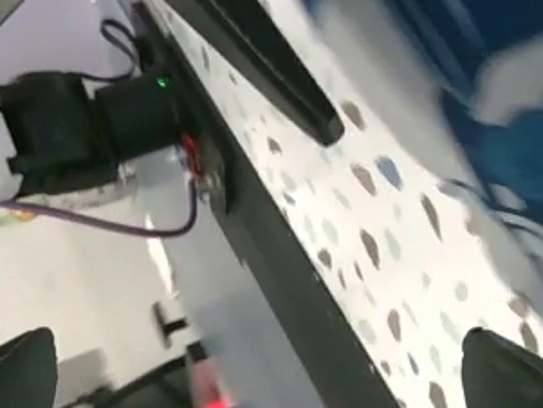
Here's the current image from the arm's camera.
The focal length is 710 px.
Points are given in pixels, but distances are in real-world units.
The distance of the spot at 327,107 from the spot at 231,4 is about 2.7 cm.
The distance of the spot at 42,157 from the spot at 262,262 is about 17.5 cm.
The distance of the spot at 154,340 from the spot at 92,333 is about 22.3 cm.
